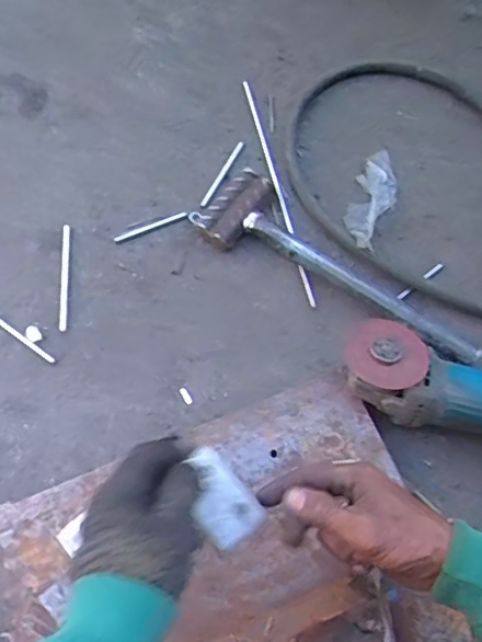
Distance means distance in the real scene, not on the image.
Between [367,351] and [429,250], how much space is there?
194mm

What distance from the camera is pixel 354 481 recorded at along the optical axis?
1.474 ft

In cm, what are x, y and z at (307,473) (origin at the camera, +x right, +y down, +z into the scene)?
(5.0, 11.6, 46.7)

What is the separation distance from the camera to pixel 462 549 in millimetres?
414

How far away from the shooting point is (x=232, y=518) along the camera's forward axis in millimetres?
442

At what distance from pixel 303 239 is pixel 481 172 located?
233 millimetres

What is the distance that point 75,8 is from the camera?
0.823 m

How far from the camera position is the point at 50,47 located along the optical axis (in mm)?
792

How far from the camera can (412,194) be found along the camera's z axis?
2.394 feet

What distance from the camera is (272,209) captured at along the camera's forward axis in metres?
0.712

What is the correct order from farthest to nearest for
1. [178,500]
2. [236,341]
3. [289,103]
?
[289,103] > [236,341] > [178,500]

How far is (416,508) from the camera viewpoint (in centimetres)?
42.3

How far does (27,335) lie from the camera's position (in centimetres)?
65.4

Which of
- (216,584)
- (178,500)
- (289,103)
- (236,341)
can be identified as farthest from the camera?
(289,103)

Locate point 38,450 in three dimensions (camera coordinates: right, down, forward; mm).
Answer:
(-206, 132, 619)

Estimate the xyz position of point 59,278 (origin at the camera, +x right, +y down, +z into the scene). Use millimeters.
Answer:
(-203, -47, 677)

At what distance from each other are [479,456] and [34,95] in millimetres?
671

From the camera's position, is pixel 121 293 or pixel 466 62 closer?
pixel 121 293

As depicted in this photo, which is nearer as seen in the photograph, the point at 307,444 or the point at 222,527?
the point at 222,527

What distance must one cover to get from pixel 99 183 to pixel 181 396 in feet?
0.908

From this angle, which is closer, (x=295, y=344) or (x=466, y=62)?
(x=295, y=344)

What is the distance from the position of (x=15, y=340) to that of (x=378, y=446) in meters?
0.394

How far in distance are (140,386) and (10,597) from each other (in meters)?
0.229
